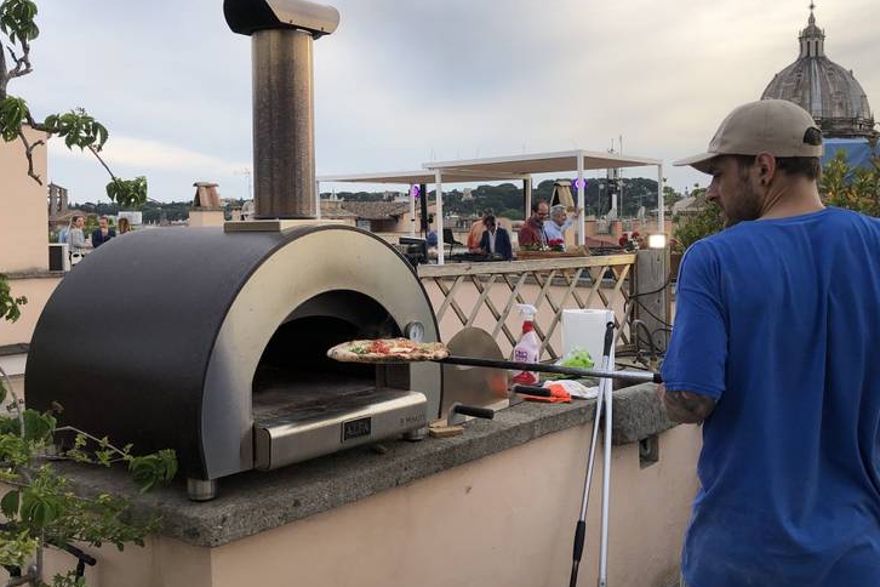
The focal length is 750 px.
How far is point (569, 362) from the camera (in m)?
4.10
